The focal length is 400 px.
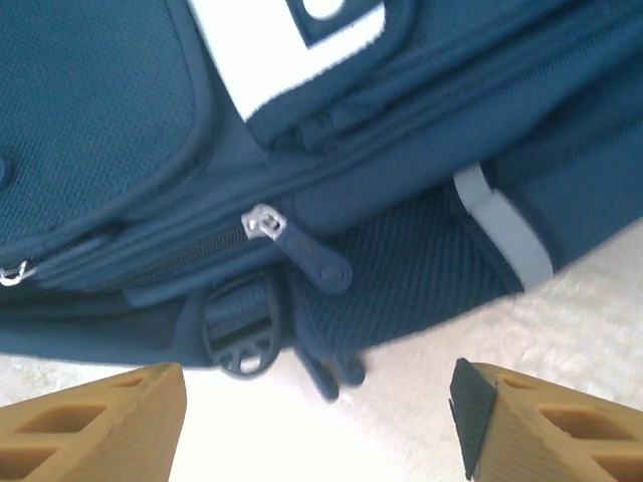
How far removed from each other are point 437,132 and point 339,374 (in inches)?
4.50

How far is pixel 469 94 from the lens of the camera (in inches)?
4.51

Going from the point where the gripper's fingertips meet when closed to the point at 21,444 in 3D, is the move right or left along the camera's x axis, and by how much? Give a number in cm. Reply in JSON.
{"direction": "left", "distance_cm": 4.6}

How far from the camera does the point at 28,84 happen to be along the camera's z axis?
0.142 meters

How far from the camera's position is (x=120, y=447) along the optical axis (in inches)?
2.58

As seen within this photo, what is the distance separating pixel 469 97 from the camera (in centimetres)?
11.5

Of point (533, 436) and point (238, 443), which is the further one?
point (238, 443)

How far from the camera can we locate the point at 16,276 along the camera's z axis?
0.141m

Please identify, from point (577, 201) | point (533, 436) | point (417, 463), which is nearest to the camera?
point (533, 436)

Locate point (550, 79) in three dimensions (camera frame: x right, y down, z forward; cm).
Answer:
(6.6, -4.5, 11.2)

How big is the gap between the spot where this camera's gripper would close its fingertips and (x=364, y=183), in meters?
0.061

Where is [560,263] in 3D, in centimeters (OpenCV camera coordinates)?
(6.9, 0.7, 11.3)

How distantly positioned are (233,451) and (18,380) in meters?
0.129

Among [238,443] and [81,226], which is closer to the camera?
[81,226]

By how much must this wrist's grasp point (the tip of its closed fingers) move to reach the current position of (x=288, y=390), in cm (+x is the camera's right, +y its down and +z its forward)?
(-1.5, 3.8, 9.3)

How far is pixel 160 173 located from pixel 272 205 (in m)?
0.039

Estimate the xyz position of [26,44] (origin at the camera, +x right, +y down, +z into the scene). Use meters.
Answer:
(-0.105, -0.070, 0.141)

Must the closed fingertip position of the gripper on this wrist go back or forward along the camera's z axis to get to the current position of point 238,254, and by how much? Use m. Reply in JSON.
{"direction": "forward", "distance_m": 0.042}

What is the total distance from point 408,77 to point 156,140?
0.274 feet

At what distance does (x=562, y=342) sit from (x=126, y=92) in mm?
194

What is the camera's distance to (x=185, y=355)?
0.138 metres

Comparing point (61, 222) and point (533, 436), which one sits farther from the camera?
point (61, 222)

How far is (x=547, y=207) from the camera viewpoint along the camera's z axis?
113mm

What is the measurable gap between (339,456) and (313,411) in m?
0.023

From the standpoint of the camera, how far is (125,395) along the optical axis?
2.91 inches

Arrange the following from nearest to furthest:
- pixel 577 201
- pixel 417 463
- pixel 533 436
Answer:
1. pixel 533 436
2. pixel 577 201
3. pixel 417 463

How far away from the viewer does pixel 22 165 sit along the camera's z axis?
0.465 feet
